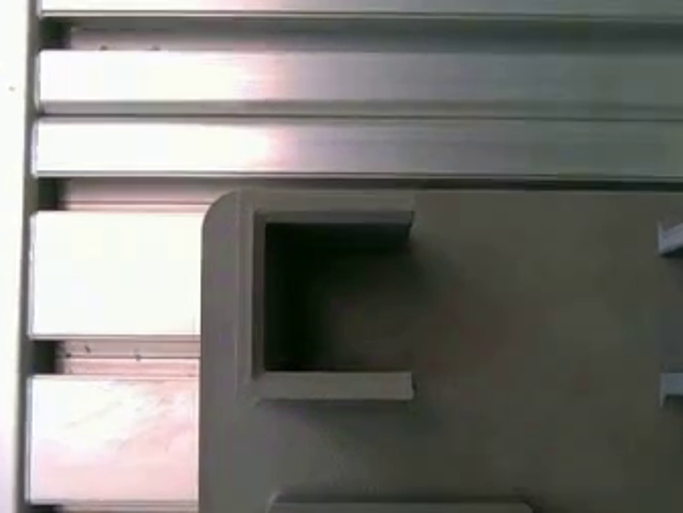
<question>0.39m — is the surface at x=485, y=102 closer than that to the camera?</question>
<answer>yes</answer>
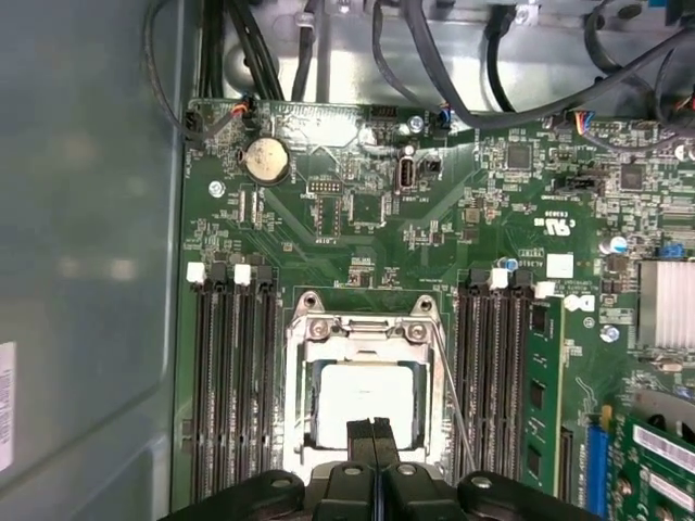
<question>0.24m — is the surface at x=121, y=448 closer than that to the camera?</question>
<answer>yes</answer>
